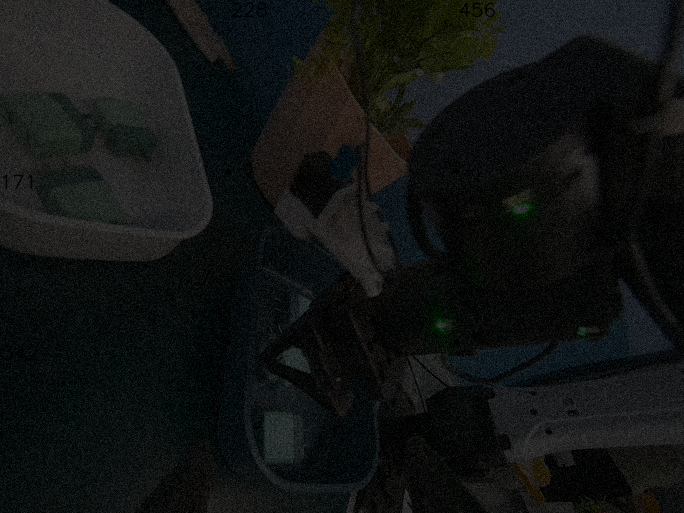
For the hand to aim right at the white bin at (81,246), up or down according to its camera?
Up

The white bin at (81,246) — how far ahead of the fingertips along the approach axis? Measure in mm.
About 122 millimeters

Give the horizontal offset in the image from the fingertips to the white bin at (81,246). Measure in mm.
Left by 158 millimeters

